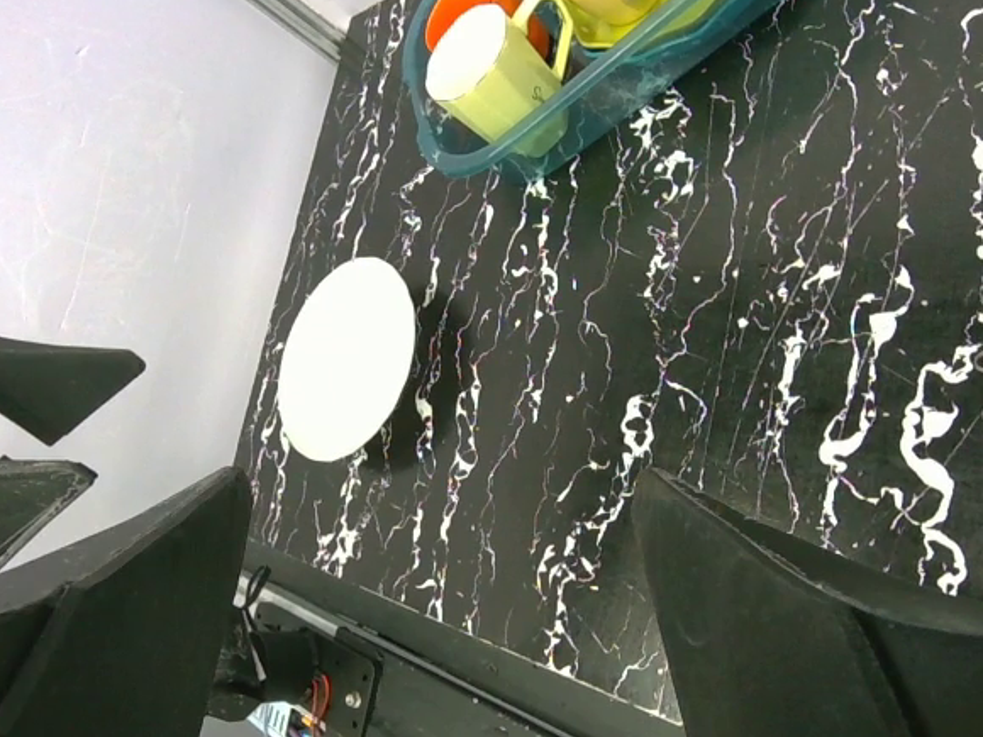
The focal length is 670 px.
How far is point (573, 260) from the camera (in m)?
0.541
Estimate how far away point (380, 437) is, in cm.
65.0
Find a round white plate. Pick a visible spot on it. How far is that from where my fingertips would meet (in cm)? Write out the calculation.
Where the fingertips would meet: pixel (439, 485), depth ≈ 14.9 cm
Round white plate: pixel (348, 353), depth ≈ 69.3 cm
Ahead = object depth - fingertip depth = 69.3 - 14.9 = 54.4 cm
Right of the fingertips ≈ -10.1 cm
Down from the fingertips ≈ -6.7 cm
Total distance = √(ahead² + right² + down²) = √(54.4² + (-10.1)² + (-6.7)²) = 55.7 cm
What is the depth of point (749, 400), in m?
0.417
